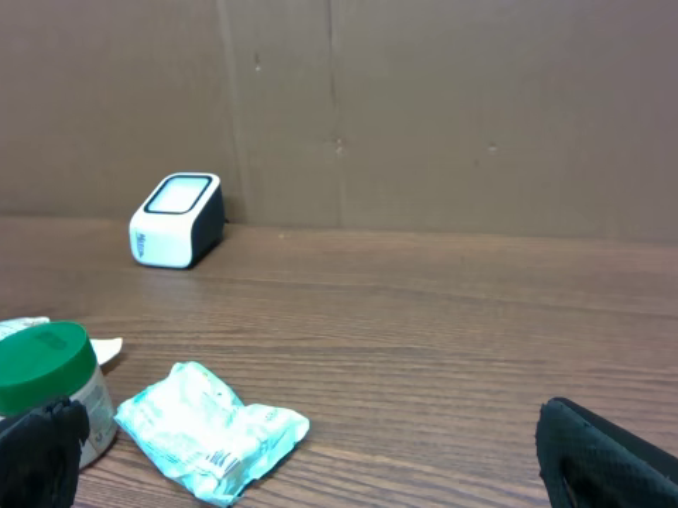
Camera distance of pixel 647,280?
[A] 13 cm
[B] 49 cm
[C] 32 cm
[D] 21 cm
[B]
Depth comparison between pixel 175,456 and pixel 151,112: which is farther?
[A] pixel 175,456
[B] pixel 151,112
[B]
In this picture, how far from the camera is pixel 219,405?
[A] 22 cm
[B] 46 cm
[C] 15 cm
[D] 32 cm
[D]
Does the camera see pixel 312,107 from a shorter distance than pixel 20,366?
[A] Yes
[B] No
[B]
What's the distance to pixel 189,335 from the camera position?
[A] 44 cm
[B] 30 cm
[A]
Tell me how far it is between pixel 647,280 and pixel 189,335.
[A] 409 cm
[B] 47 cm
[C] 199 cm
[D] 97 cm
[B]
